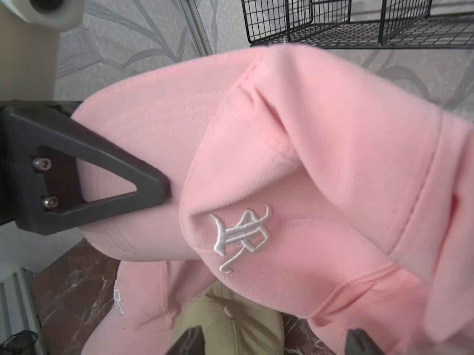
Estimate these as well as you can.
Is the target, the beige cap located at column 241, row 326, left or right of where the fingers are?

Should be left.

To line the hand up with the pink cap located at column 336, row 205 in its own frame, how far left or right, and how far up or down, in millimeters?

Aligning the claw with the pink cap located at column 336, row 205 in the gripper's frame takes 23 mm to the right and 45 mm up.

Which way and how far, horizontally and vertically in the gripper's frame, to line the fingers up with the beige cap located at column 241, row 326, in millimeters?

It's 41 mm to the left and 176 mm down.

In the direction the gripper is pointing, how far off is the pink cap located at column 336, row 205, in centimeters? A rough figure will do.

The pink cap located at column 336, row 205: 2 cm.

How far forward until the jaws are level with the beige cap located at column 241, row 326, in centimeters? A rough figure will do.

14 cm forward.

